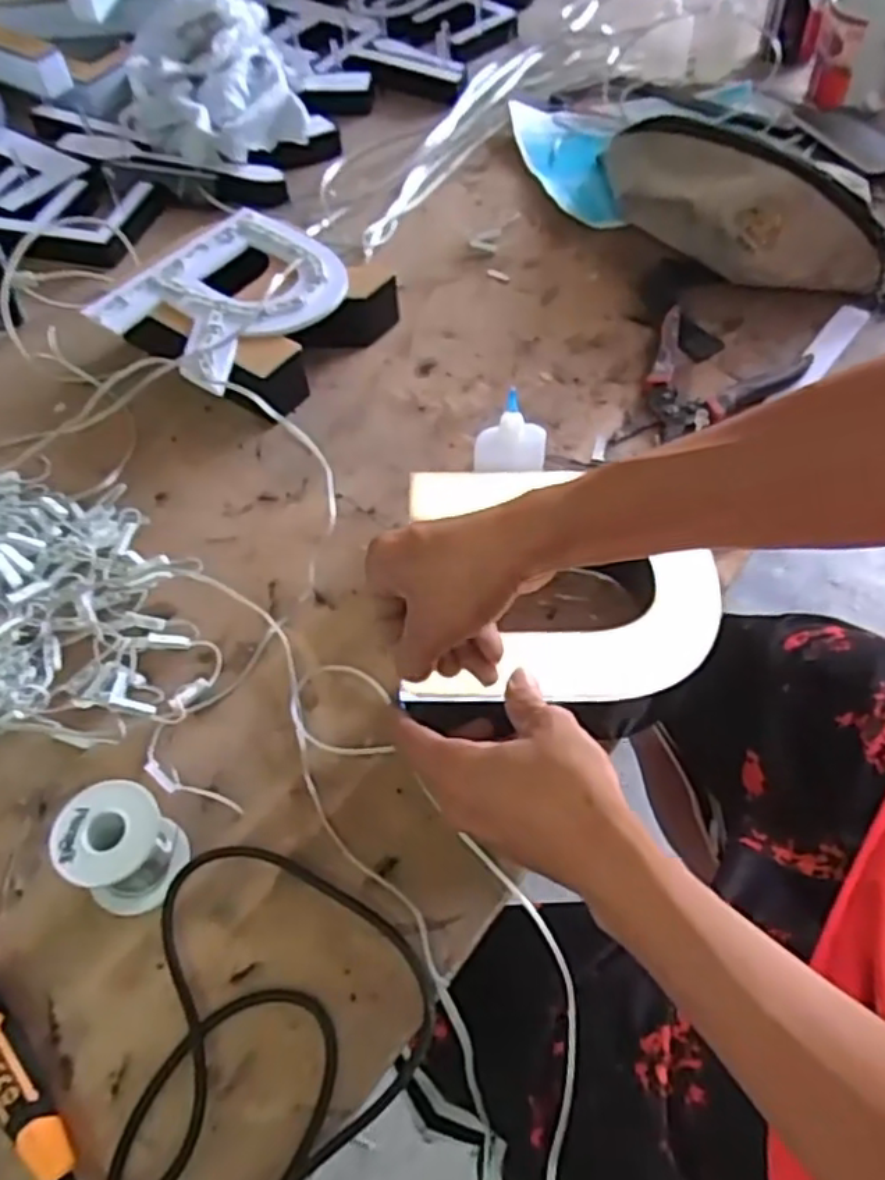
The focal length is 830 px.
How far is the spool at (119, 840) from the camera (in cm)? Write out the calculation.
Opposite edges: (59, 811), (167, 892)
True size: about 7.2 cm
Size in the image = sqrt((167 - 59)^2 + (892 - 811)^2) = 135 px
Depth = focal length * true size / size in the image = 830 * 7.2 / 135 = 44.3 cm
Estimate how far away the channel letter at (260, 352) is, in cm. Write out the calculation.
Opposite edges: (85, 310), (398, 320)
True size: about 26.2 cm
Size in the image = sqrt((398 - 85)^2 + (320 - 310)^2) = 313 px
Depth = focal length * true size / size in the image = 830 * 26.2 / 313 = 69.5 cm
